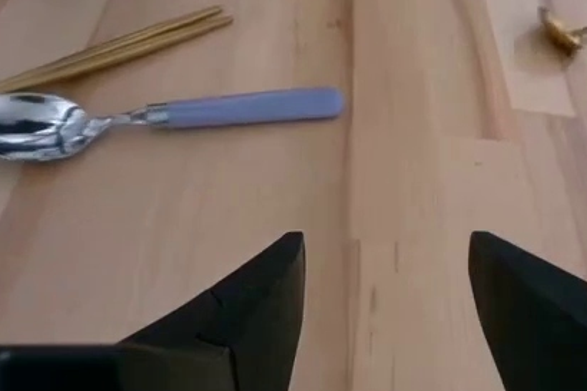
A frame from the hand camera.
- distance, fingertips to the lavender handle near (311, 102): 14 cm
- fingertips to the gold spoon near (564, 37) along approach axis: 21 cm
- end effector line-up move for the gold spoon near (564, 37): right 13 cm, then up 3 cm
- the lavender-handled silver spoon near (17, 125) axial distance ahead of gripper: 9 cm
- lateral gap from the fingertips to the lavender-handled silver spoon near (17, 125): left 15 cm
